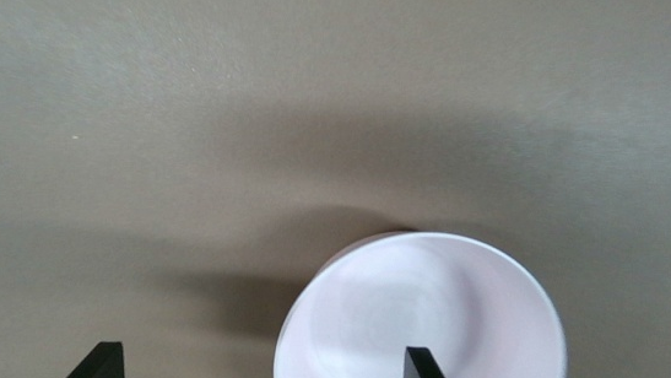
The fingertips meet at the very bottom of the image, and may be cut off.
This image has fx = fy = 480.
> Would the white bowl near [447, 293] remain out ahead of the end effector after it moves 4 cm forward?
yes
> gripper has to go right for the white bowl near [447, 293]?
yes
